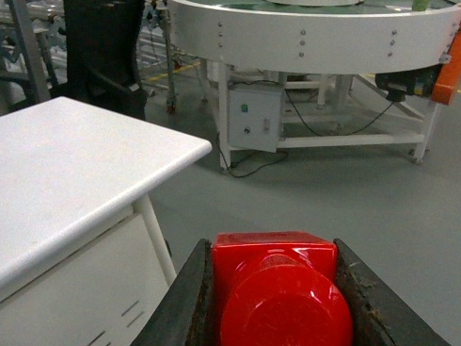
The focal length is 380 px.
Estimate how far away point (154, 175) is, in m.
0.644
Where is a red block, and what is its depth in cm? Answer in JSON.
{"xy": [282, 326], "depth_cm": 7.3}
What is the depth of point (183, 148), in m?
0.721
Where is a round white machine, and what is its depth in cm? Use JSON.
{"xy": [226, 23], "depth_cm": 166.5}
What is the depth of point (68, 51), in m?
1.378
